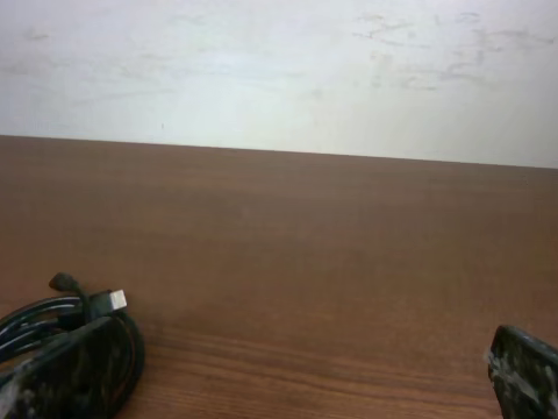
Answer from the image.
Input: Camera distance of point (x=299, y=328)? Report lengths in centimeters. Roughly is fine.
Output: 31
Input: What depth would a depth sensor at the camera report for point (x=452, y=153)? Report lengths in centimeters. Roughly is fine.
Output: 58
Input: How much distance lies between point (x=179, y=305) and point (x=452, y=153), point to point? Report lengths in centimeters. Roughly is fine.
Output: 47
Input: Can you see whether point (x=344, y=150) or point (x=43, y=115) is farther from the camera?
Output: point (x=43, y=115)
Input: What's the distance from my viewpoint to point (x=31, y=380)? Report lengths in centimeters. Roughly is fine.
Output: 7
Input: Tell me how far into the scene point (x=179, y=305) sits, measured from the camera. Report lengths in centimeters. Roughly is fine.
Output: 34
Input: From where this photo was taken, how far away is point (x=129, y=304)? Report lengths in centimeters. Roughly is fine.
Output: 35
